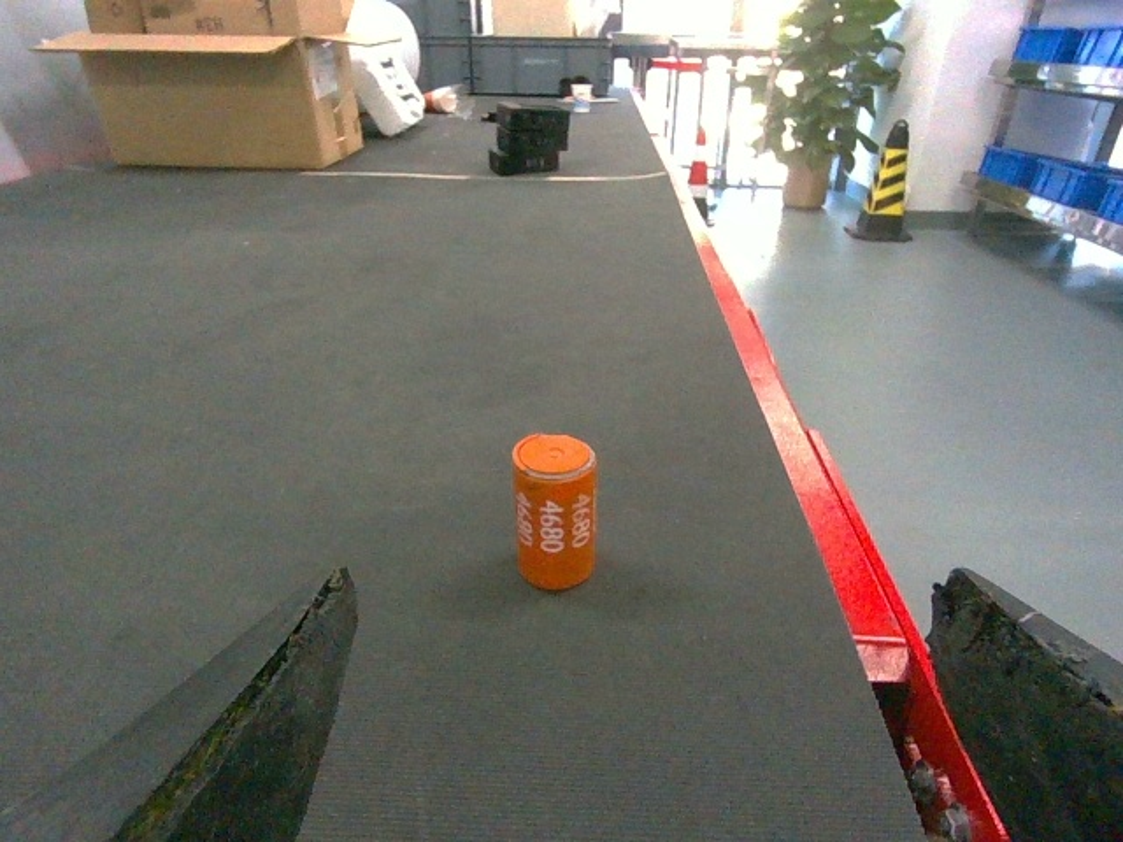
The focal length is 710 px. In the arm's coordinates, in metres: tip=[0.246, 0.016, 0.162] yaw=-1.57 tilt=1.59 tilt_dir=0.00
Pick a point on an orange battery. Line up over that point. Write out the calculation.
Orange battery: pixel (555, 509)
Spot straight below the gripper: below the picture
Gap right in the picture ~ -0.022 m
Gap up in the picture ~ 0.232 m
Picture right, in the arm's axes = (cos(yaw), sin(yaw)) = (cos(-1.57), sin(-1.57)) = (0.001, -1.000)
Picture up, in the arm's axes = (-sin(yaw), cos(yaw)) = (1.000, 0.001)
Move = gap right * picture right + gap up * picture up = -0.022 * (0.001, -1.000) + 0.232 * (1.000, 0.001) = (0.232, 0.022) m
Goal = tip + move = (0.246, 0.016) + (0.232, 0.022) = (0.478, 0.038) m
Length of the move = sqrt(0.232**2 + 0.022**2) = 0.233 m
Lined up before the move (within 0.02 m)? 0.233 >= 0.02, so no
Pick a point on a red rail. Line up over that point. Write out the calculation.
Red rail: pixel (827, 509)
Spot straight below the gripper: below the picture
Gap right in the picture ~ 0.157 m
Gap up in the picture ~ 0.316 m
Picture right, in the arm's axes = (cos(yaw), sin(yaw)) = (cos(-1.57), sin(-1.57)) = (0.001, -1.000)
Picture up, in the arm's axes = (-sin(yaw), cos(yaw)) = (1.000, 0.001)
Move = gap right * picture right + gap up * picture up = 0.157 * (0.001, -1.000) + 0.316 * (1.000, 0.001) = (0.316, -0.157) m
Goal = tip + move = (0.246, 0.016) + (0.316, -0.157) = (0.562, -0.141) m
Length of the move = sqrt(0.316**2 + (-0.157)**2) = 0.353 m
Lined up before the move (within 0.02 m)? 0.353 >= 0.02, so no
